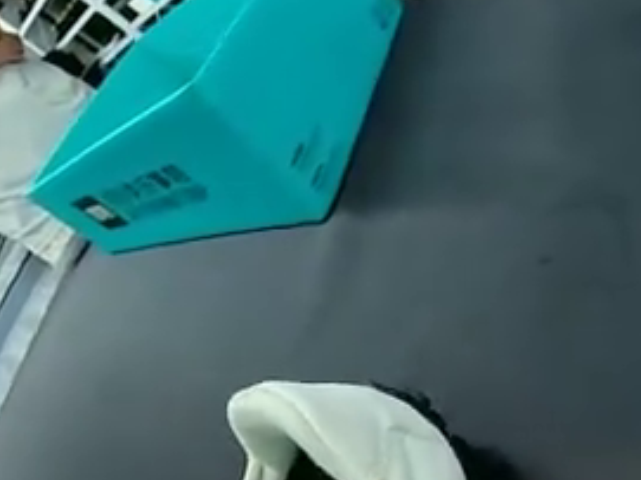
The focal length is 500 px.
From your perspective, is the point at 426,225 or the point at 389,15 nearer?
the point at 426,225

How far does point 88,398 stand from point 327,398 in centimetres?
38.3

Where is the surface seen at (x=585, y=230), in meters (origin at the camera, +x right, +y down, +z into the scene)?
(0.140, -0.013, 0.235)

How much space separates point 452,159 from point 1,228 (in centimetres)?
87.7

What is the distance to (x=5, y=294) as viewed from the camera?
0.960m

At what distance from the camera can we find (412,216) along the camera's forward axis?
31.7 centimetres

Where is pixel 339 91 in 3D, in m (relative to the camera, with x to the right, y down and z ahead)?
(0.020, -0.122, 0.395)

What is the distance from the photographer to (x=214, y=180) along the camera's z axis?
37.1 centimetres

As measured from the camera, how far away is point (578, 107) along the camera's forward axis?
28.3 centimetres

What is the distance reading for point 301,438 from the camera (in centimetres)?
13.2

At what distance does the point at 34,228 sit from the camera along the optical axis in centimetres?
84.8

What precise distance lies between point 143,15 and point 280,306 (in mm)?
3989

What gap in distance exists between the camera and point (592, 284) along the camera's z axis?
0.216 metres

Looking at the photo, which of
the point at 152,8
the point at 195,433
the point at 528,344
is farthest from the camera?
the point at 152,8

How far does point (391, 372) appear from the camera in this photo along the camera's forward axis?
0.255 metres

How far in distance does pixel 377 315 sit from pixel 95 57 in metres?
4.767

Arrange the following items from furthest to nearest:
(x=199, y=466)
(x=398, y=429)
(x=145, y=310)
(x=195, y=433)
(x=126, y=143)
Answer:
(x=145, y=310)
(x=126, y=143)
(x=195, y=433)
(x=199, y=466)
(x=398, y=429)

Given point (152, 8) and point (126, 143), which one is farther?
point (152, 8)

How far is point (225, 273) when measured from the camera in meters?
0.408

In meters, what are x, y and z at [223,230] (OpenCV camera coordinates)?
(-0.085, -0.009, 0.438)

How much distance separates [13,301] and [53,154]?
0.581m

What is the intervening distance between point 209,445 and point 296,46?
29.7cm

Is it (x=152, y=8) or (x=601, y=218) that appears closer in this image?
(x=601, y=218)
